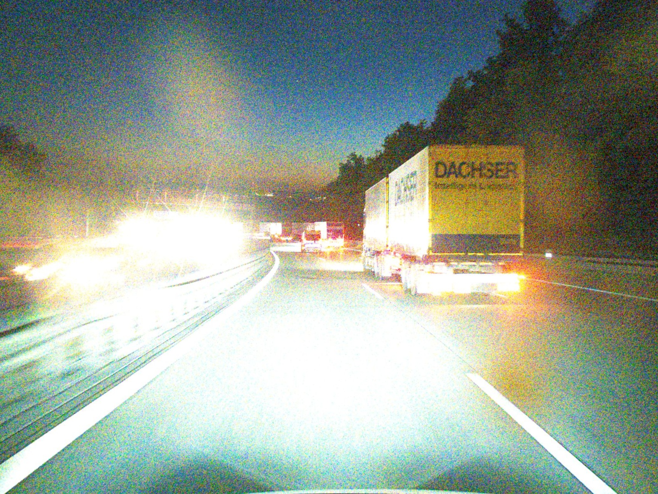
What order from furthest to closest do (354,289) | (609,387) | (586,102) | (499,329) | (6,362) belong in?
(586,102), (354,289), (499,329), (609,387), (6,362)

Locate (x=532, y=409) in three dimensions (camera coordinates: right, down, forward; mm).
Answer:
(1915, 1455, 6214)

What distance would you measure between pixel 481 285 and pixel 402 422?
10940 mm

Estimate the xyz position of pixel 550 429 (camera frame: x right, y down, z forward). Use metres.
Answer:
(1.84, 1.44, 5.49)

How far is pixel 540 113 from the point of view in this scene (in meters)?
52.3

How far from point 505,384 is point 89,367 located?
4985 mm

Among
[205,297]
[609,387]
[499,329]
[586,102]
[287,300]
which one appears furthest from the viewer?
[586,102]

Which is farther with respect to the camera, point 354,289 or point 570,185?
point 570,185

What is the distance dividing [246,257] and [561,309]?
12.9m

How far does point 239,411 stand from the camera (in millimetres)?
6128

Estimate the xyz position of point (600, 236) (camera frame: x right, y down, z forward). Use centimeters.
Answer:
(1540, -55, 3743)

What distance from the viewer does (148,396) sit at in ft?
22.3

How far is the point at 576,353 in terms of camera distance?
9348mm

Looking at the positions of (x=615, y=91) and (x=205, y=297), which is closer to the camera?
(x=205, y=297)

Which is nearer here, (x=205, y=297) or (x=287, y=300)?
(x=205, y=297)

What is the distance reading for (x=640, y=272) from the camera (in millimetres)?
26921

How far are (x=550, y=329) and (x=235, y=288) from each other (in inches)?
505

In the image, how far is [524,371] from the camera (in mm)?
8057

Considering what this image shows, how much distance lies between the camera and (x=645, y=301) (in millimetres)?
17765

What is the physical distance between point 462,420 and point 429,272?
415 inches

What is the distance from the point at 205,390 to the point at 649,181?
30802 mm

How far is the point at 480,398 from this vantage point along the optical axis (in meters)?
6.68

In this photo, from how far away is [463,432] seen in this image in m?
5.48
